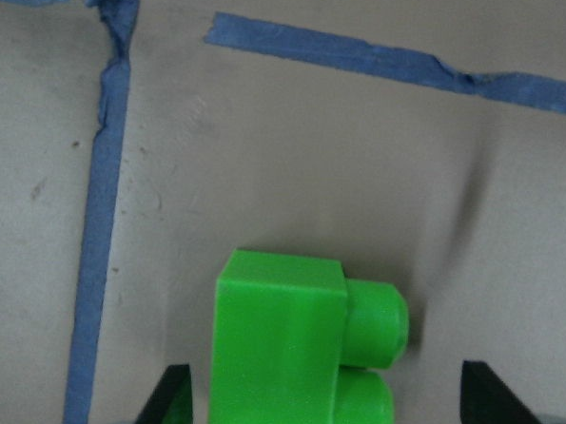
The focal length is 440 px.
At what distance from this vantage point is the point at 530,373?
158 mm

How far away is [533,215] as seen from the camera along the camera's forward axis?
0.148 meters

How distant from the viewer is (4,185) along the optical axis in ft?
0.514

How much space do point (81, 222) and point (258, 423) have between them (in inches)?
3.58

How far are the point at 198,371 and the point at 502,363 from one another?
4.39 inches

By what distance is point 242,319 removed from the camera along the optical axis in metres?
0.126

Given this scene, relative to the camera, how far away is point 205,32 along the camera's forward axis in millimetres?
143

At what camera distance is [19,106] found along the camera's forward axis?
0.495ft

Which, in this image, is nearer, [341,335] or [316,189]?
[341,335]

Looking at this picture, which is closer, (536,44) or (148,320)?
(536,44)

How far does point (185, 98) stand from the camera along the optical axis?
14.7 centimetres

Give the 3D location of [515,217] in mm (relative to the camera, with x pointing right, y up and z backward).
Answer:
(78, -2, -148)

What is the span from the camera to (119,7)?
0.469 feet

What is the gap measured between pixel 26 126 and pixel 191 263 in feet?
0.239

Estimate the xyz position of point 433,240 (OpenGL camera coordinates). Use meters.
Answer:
(0.052, -0.010, -0.151)

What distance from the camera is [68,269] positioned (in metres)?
0.161

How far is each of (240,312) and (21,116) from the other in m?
0.101

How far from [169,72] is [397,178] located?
8.3 centimetres

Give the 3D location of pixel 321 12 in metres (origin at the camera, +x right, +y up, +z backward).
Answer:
(0.012, 0.063, -0.140)

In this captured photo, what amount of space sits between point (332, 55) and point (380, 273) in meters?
0.075

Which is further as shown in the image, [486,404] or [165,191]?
[165,191]
